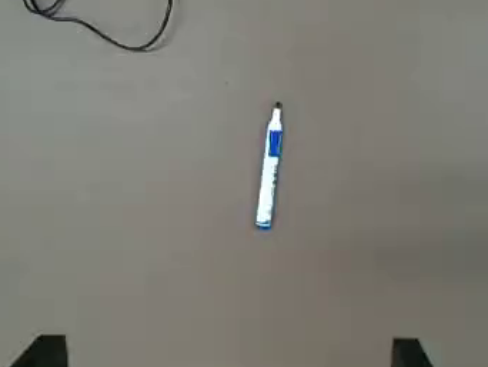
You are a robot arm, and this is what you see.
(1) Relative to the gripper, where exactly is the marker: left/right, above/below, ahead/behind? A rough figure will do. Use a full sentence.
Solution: The TCP reaches the marker after a tool-frame translation of 1 cm right, 3 cm up and 45 cm forward.
